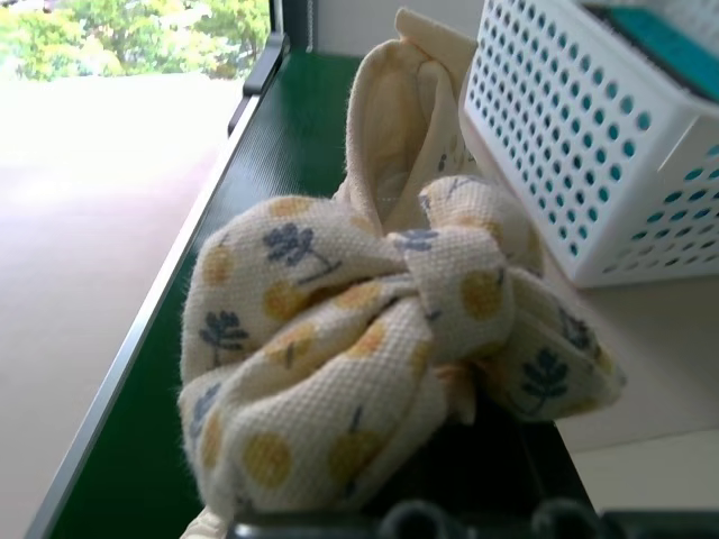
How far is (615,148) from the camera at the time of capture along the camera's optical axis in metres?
0.24

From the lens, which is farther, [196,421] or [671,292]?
[671,292]

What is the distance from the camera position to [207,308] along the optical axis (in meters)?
0.06

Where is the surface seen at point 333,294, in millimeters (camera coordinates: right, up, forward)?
(-4, -3, 60)

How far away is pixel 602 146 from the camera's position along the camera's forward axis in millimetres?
247

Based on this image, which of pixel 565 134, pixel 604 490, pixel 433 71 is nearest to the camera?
pixel 433 71

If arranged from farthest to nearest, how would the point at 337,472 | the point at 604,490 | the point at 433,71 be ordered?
the point at 604,490 → the point at 433,71 → the point at 337,472

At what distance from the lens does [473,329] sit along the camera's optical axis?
5.7 cm

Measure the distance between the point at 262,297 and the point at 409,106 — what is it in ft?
0.23

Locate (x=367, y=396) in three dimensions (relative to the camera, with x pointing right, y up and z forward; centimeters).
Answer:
(0.1, -1.5, 5.4)

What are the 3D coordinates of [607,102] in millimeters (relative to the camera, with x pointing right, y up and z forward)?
(134, 93, 239)

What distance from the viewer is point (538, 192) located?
1.039ft

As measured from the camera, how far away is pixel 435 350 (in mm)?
57

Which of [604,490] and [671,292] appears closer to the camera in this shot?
[604,490]

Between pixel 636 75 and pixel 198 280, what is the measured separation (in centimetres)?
24.2

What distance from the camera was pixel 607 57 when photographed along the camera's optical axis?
0.769 ft

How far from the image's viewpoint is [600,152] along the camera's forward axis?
0.25 meters

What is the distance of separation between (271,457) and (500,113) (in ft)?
1.17

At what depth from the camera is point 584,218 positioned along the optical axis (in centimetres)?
27.1

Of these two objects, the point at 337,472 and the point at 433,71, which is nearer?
the point at 337,472

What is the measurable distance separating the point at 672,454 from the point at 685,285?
0.13 metres
